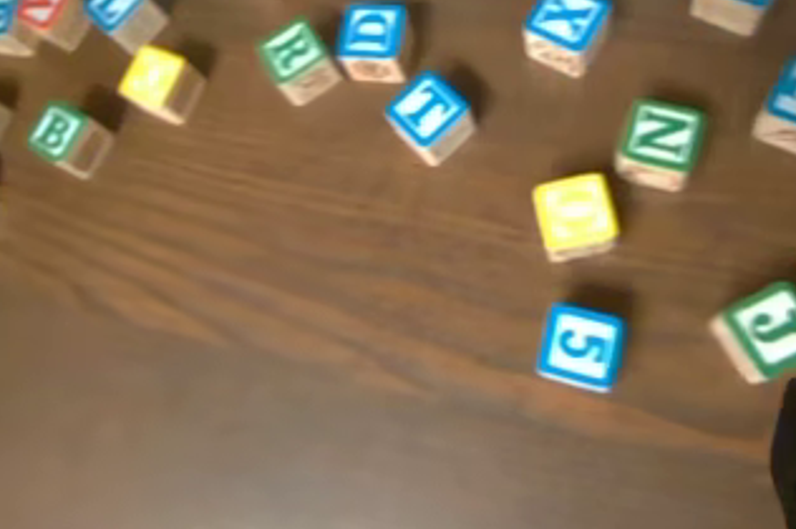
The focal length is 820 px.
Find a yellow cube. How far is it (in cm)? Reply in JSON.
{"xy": [578, 222], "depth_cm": 35.9}
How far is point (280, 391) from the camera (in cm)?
40.4
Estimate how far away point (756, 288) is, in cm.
35.9
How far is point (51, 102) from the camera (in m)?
0.460
